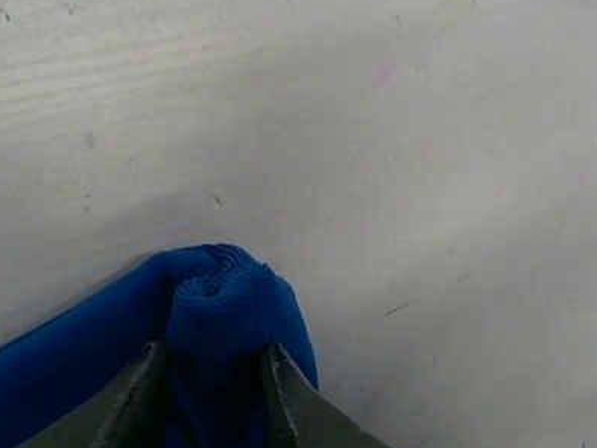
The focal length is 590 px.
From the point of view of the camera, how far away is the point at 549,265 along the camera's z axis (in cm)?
26.0

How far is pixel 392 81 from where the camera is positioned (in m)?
0.208

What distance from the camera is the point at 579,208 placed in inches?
10.48

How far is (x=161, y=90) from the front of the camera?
6.60 inches

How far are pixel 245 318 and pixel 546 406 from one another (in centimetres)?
18.8

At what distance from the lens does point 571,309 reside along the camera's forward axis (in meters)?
0.271

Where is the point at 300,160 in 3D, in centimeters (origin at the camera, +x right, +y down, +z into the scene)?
(0.0, -2.0, 19.3)

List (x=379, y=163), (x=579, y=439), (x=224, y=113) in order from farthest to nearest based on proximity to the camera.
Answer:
(x=579, y=439) → (x=379, y=163) → (x=224, y=113)

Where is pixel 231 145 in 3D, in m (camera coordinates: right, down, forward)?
(-0.021, -0.024, 0.180)

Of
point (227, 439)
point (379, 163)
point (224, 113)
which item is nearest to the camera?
point (227, 439)

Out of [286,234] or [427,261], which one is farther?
[427,261]

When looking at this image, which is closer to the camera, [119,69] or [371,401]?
[119,69]

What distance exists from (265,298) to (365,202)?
0.247 ft

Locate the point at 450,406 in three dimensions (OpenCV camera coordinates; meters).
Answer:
(0.061, 0.073, 0.239)

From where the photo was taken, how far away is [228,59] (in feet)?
0.581

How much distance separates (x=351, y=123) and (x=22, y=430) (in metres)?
0.137

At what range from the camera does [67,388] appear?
15.1 cm

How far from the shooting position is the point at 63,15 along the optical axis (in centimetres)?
15.2

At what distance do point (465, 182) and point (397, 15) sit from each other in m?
0.067

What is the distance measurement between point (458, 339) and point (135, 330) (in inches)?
5.27

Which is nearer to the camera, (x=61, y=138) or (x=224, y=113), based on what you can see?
(x=61, y=138)

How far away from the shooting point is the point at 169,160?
0.560 feet

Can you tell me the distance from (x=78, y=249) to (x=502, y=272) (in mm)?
168
